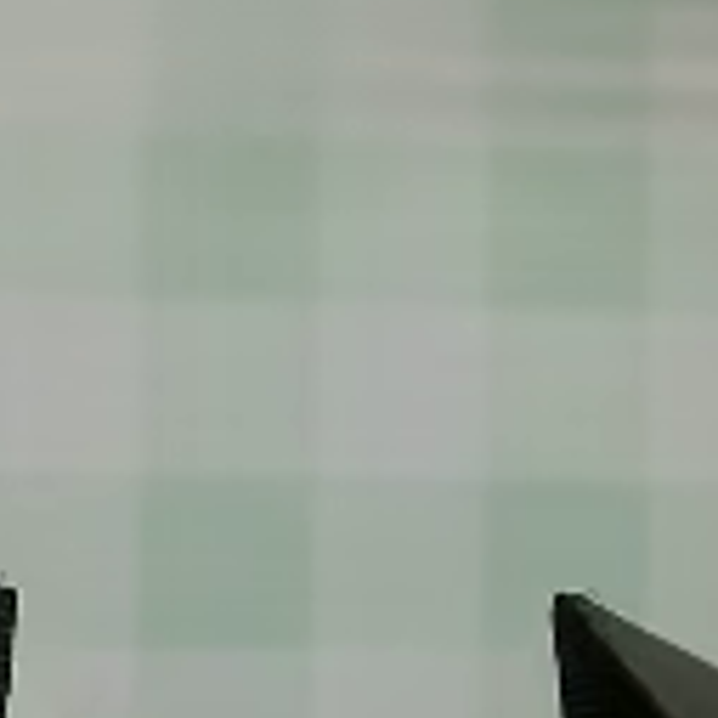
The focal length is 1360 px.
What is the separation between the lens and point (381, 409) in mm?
302

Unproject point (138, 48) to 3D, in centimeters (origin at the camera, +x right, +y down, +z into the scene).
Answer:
(-4.8, -6.8, 29.9)

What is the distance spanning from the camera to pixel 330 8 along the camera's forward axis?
0.308 m

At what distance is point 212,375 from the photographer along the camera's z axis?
29.6cm

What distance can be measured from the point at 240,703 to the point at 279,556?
33mm

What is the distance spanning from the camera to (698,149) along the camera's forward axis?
0.323 m

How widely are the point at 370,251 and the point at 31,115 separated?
0.079 meters

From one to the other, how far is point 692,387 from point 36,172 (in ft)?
0.510

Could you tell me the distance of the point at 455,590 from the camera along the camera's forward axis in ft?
0.990

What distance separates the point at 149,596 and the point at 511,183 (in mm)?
123

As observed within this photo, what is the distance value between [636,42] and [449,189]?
5.7 cm

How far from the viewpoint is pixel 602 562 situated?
0.309 meters

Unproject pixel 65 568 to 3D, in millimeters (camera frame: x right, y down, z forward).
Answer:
(-63, 45, 286)

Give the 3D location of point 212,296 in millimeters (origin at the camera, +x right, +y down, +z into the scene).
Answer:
(-32, -14, 298)

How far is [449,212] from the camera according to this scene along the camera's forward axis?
1.016 feet

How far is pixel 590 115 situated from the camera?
0.318 meters

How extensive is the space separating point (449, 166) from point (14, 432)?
0.372ft

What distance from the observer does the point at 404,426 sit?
0.303 meters
